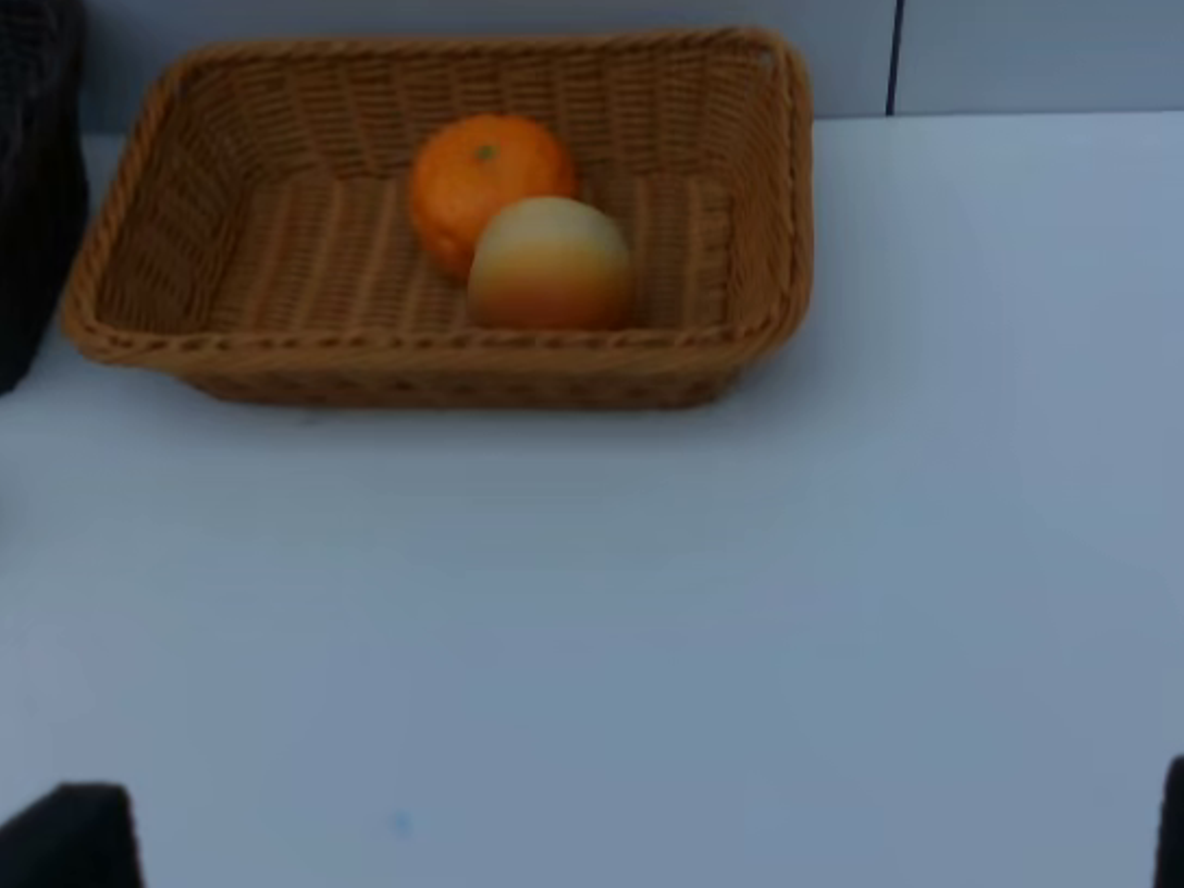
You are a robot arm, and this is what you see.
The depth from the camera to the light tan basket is 49.8 centimeters.
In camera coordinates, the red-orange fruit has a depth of 50.3 centimeters.
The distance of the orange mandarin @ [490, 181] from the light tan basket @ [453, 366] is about 9.8 centimeters.
